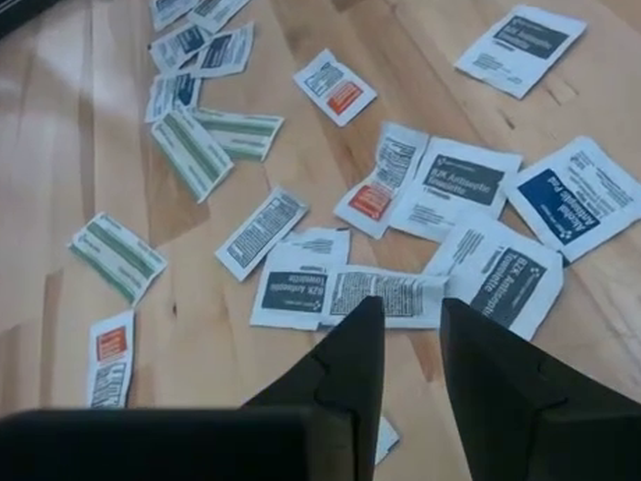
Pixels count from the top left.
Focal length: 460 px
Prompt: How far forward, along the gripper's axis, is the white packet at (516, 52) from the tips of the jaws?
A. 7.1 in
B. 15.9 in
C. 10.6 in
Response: A

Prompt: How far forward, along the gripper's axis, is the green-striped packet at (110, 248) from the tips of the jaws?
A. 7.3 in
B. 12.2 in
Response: A

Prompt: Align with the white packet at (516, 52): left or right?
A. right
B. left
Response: A

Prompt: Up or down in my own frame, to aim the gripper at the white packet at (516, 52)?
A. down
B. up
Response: B

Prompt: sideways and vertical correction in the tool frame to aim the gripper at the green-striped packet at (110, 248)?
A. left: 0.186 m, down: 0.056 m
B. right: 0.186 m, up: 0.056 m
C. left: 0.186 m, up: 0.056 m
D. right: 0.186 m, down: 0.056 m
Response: A

